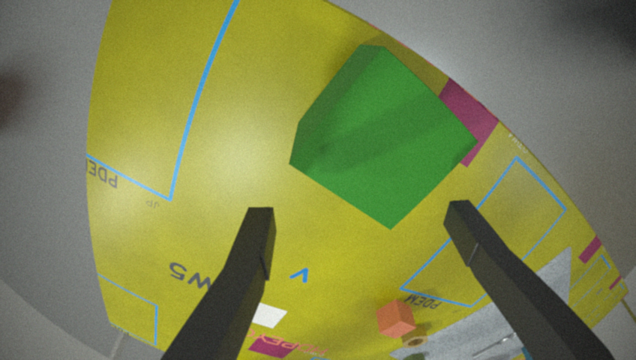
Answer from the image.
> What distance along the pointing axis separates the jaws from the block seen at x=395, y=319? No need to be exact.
About 2 inches.
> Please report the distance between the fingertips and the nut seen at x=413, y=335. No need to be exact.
About 10 inches.
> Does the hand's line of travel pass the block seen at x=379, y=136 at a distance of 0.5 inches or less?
No.
